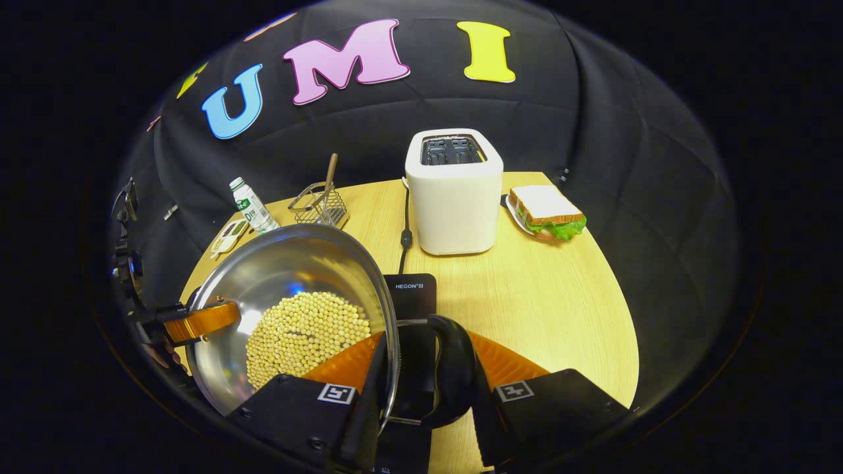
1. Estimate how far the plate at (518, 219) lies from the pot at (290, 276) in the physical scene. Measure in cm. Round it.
36 cm
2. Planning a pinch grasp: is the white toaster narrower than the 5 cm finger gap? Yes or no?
No
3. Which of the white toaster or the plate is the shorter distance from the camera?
The white toaster
